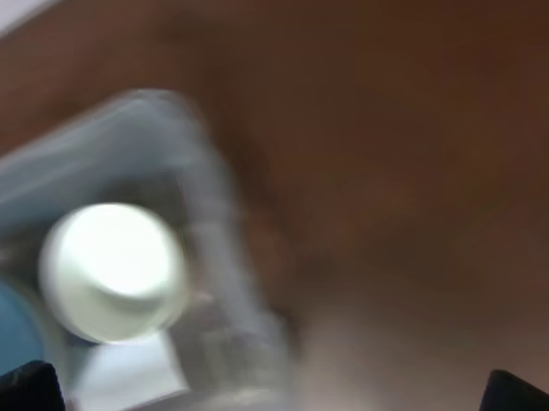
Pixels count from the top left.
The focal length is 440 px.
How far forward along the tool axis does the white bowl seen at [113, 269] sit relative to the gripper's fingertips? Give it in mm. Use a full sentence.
To be level with the white bowl seen at [113, 269], the gripper must still advance 301 mm.
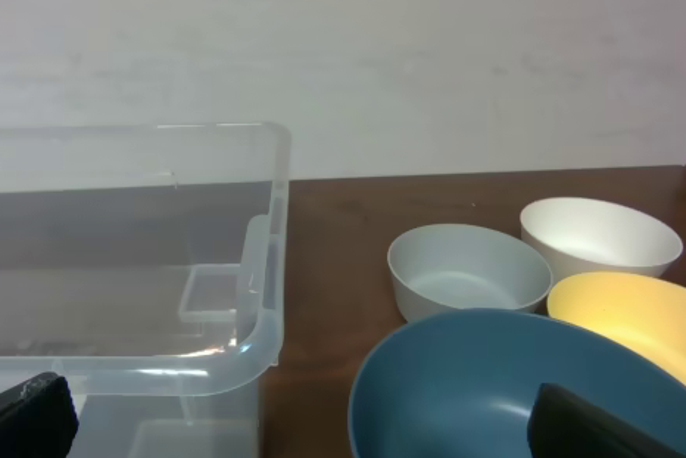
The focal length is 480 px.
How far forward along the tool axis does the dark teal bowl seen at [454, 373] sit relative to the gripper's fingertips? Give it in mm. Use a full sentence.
To be level with the dark teal bowl seen at [454, 373], the gripper must still advance 158 mm.
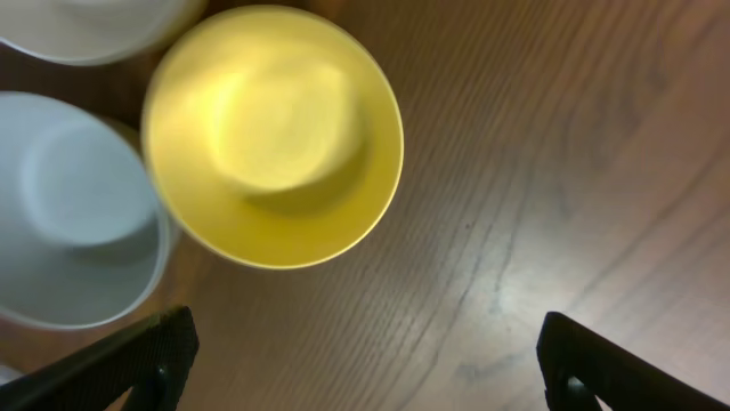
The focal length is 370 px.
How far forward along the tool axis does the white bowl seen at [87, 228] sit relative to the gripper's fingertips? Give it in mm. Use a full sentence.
To be level with the white bowl seen at [87, 228], the gripper must still advance 125 mm.
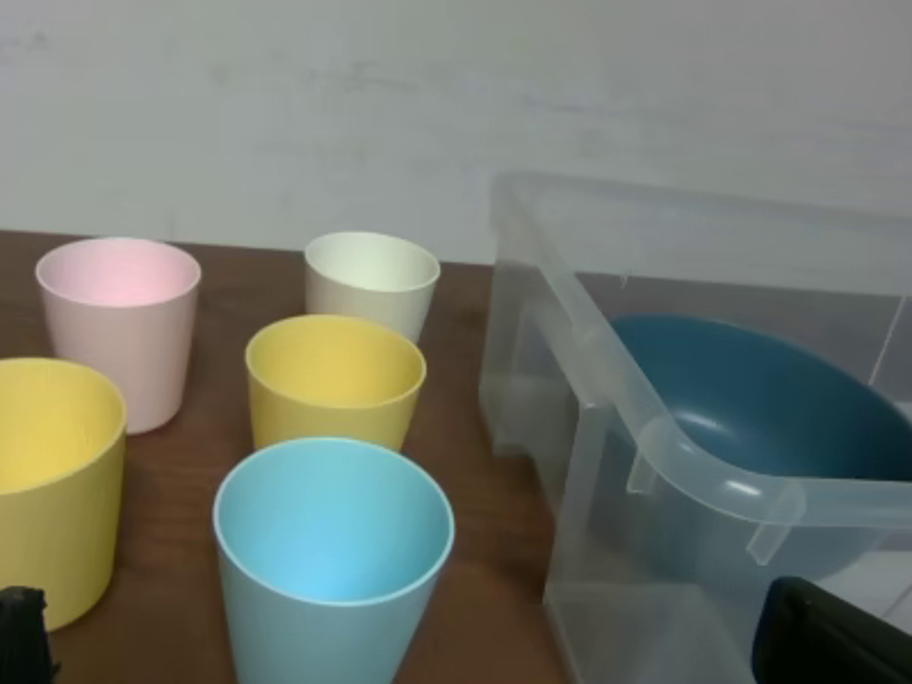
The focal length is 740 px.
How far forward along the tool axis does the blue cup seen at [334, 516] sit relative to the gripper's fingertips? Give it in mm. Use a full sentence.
To be level with the blue cup seen at [334, 516], the gripper must still advance 152 mm.
